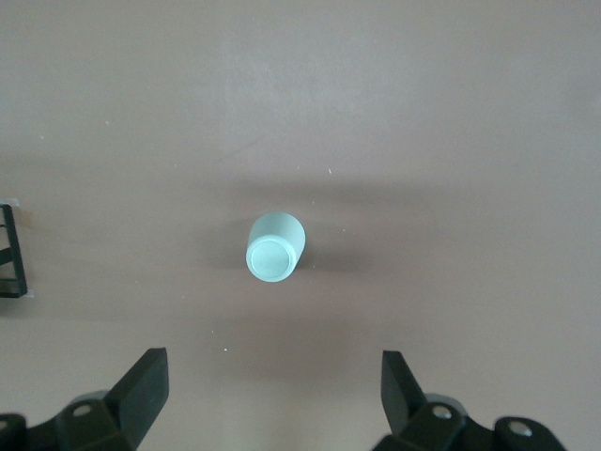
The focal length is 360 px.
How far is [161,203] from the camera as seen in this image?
0.48 meters

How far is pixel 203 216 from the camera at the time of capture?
1.584 ft

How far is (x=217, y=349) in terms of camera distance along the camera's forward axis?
21.00 inches

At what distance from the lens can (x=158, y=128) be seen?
455mm

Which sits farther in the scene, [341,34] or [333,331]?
[333,331]

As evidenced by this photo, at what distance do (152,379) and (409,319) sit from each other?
0.44 m

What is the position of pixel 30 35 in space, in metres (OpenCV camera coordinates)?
(-0.326, -0.229, 0.431)

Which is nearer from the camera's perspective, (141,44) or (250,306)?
(141,44)

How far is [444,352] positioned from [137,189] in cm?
48.6

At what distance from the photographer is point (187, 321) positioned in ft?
1.72

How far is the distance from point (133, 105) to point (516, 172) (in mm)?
489

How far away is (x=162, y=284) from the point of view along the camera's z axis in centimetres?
50.9

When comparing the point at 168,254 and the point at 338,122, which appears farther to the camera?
the point at 168,254

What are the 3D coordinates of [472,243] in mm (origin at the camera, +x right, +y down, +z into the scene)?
(227, 23, 484)

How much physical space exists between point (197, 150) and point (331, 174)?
6.78 inches

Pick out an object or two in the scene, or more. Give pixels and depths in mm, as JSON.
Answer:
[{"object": "pale mint green cup", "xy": [274, 247], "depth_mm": 403}]

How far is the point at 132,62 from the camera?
1.432 ft

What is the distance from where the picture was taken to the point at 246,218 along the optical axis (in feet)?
1.58
